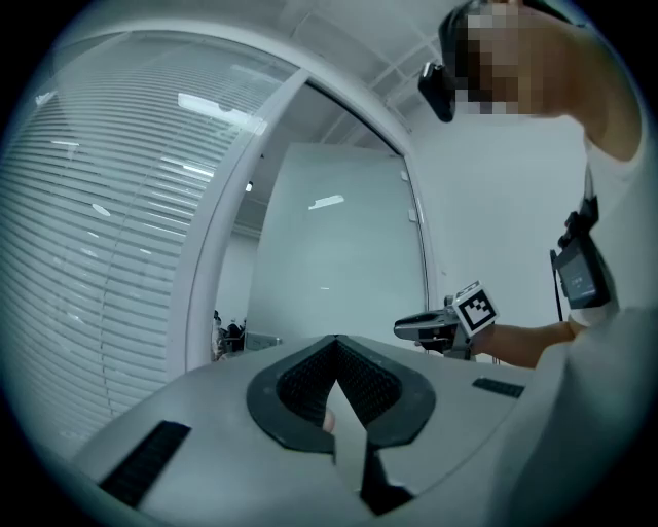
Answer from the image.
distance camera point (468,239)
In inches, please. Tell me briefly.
It's 32.0 inches away.
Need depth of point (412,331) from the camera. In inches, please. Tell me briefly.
I'd estimate 10.4 inches.
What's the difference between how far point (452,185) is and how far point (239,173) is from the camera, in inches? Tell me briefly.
Point (452,185) is 25.7 inches farther back.
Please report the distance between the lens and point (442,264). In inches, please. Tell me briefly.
Its depth is about 35.2 inches.
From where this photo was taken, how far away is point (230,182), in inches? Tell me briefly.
10.6 inches.
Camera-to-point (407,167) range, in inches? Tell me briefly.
Estimated at 40.1 inches.
